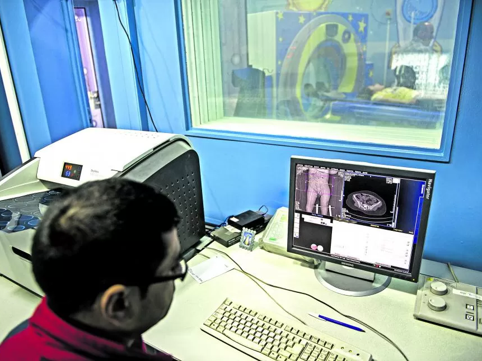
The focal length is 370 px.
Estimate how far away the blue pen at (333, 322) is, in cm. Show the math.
Edge pixels: (309, 313), (365, 331)
Real size across the view ≈ 17.8 cm
Size in the image = √((365 − 309)² + (331 − 313)²) = 59 px
Distance = focal length × real size / size in the image = 370 × 17.8 / 59 = 111.6 cm
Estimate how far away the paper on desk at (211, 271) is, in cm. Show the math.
Edge pixels: (191, 277), (228, 260)
Real size across the view ≈ 15.4 cm
Size in the image = √((228 − 191)² + (277 − 260)²) = 41 px
Distance = focal length × real size / size in the image = 370 × 15.4 / 41 = 139.0 cm
